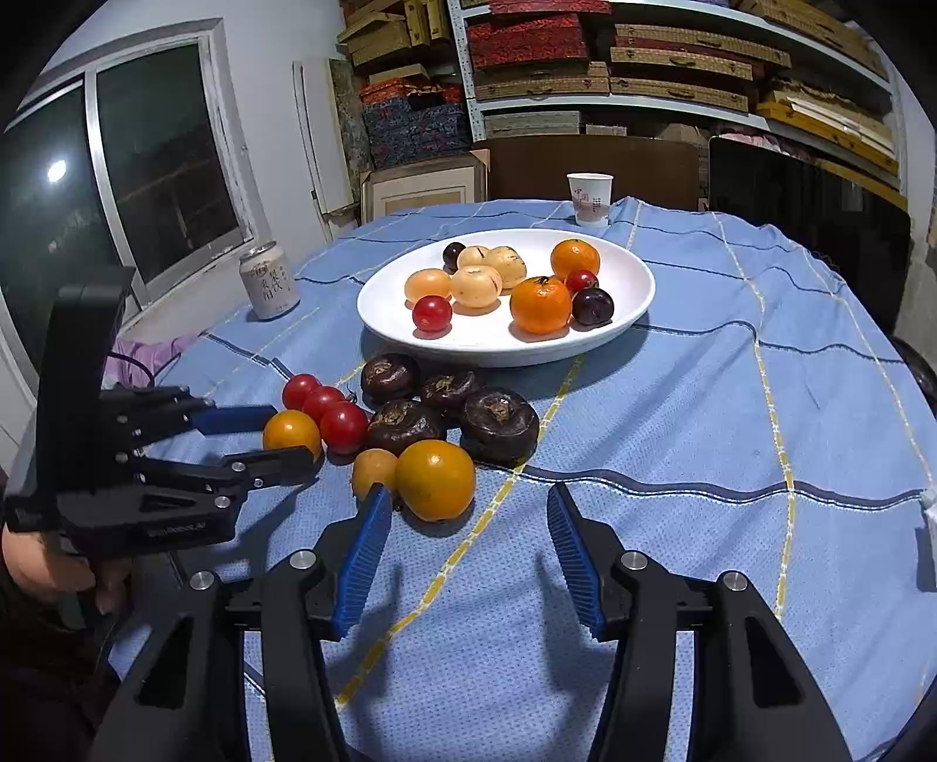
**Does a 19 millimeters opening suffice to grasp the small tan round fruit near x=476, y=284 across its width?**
nope

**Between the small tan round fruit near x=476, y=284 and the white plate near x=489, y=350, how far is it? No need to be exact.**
~104 millimeters

